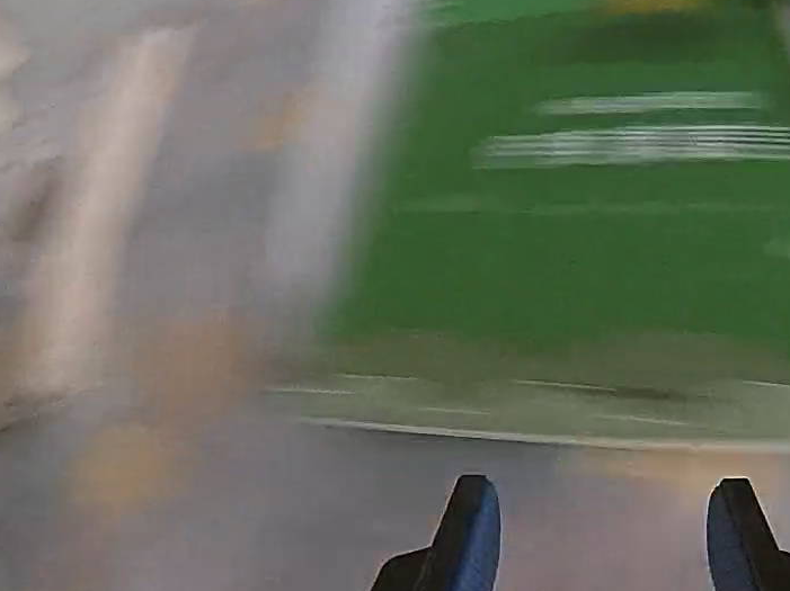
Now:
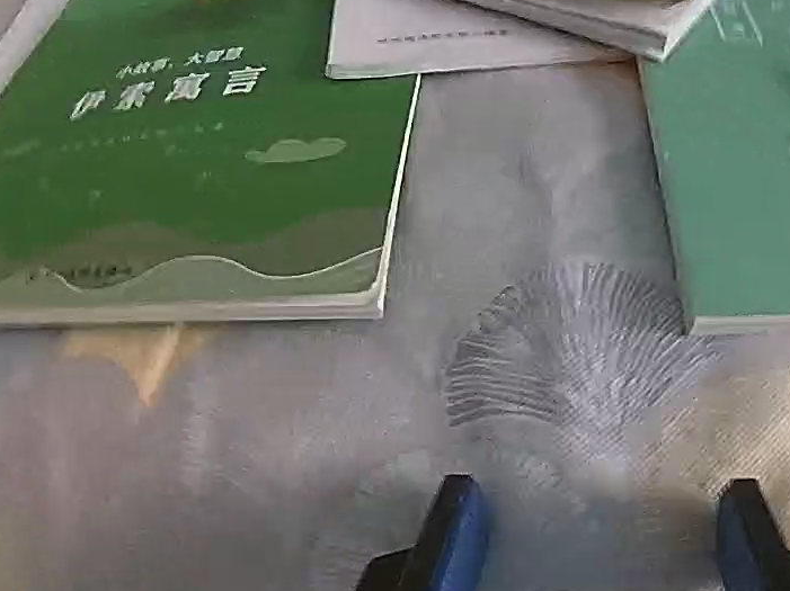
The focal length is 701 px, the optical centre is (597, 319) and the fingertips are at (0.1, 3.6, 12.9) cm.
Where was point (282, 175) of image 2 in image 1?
out of view
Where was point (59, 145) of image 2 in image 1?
[493, 208]
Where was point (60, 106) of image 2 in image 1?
[463, 148]
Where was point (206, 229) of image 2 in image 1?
[762, 345]
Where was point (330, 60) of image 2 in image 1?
out of view
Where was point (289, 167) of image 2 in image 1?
out of view
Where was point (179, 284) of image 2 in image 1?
[756, 416]
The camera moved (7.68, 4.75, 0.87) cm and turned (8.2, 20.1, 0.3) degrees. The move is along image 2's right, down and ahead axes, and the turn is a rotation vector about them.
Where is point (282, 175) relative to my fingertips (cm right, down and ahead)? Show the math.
Same point in image 1: out of view, so can't triangulate
Depth ≈ 15.5 cm
Right of the camera ≈ -7.6 cm
Down from the camera ≈ -3.5 cm
From the fingertips = (right, down, depth) - fingertips = (-7.6, -3.5, 15.5) - (0.1, 3.6, 12.9) = (-7.7, -7.1, 2.6) cm
Would the fingertips close on that exact spot? no
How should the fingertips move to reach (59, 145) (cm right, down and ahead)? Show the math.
Same point in image 1: (493, 208)
Lens distortion: too large to triangulate
Depth ≈ 15.7 cm
Right of the camera ≈ -16.0 cm
Down from the camera ≈ -5.2 cm
From the fingertips = (right, down, depth) - fingertips = (-16.0, -5.2, 15.7) - (0.1, 3.6, 12.9) = (-16.1, -8.8, 2.8) cm
Would the fingertips close on that exact spot? no
